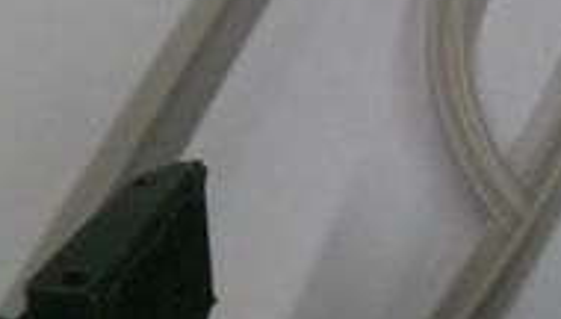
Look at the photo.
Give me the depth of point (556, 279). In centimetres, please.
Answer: around 13.1 cm
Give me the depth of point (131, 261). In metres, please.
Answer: around 0.076 m
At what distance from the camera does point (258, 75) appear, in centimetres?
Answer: around 16.7 cm
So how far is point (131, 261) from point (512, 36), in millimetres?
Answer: around 118 mm
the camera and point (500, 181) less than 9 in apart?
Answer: yes
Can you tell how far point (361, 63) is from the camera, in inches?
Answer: around 6.4 in
